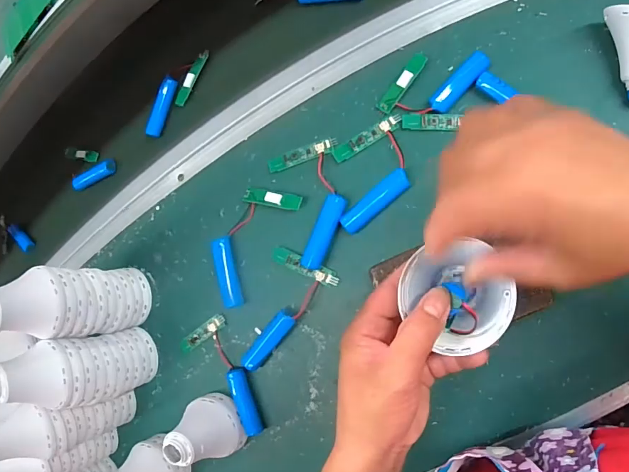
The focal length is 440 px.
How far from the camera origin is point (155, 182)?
45.9 cm

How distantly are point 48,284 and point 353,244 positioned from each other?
27.0 cm

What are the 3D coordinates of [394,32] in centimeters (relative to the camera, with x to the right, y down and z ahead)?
(7.0, -19.5, 37.9)

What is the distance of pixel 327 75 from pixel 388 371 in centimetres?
28.9

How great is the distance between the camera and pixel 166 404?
44.1 centimetres

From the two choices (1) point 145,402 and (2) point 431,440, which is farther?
(1) point 145,402

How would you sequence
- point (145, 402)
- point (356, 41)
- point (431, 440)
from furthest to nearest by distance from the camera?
1. point (145, 402)
2. point (356, 41)
3. point (431, 440)

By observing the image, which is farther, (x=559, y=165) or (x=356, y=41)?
(x=356, y=41)

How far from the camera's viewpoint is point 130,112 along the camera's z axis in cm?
49.6

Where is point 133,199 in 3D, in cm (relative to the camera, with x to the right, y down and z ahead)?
(-20.6, -4.7, 46.9)

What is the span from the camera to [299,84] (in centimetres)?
40.6

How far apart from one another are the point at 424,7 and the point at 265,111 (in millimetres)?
184

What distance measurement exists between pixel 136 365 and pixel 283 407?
16.2cm

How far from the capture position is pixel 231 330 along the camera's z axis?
1.372 feet

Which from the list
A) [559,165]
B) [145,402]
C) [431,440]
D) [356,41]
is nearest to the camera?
[559,165]

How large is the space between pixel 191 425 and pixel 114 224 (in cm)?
25.1

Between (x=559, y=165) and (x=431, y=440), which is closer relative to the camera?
(x=559, y=165)

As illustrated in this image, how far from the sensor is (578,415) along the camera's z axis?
1.004 ft

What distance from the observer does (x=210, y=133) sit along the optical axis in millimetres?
437

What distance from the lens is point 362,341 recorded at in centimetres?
24.5

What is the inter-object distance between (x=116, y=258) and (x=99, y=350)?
131 mm

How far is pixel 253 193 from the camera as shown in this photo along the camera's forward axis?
407 millimetres

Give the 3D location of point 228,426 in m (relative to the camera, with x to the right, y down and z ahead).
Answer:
(-0.085, 0.178, 0.382)
